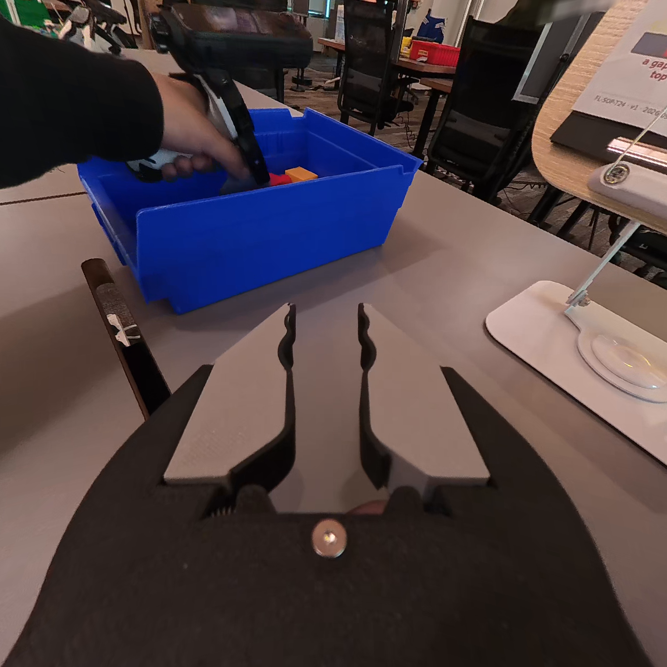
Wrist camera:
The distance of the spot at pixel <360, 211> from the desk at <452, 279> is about five inches.
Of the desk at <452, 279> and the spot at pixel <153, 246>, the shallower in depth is the spot at pixel <153, 246>.
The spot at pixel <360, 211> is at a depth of twelve inches.
